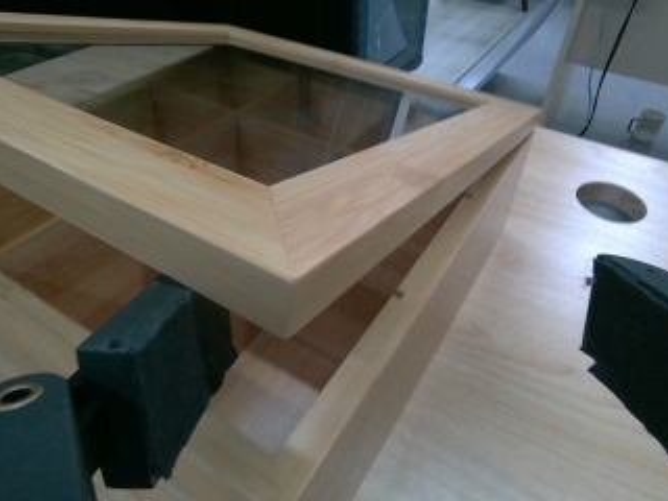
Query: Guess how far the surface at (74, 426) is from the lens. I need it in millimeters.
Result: About 54 mm
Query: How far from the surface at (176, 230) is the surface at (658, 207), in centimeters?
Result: About 35.1 cm
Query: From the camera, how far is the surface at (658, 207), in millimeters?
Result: About 311 mm
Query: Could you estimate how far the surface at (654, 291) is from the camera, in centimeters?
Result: About 7.5 cm
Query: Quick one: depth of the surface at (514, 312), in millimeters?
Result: About 246 mm
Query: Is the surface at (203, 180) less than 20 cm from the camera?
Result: Yes
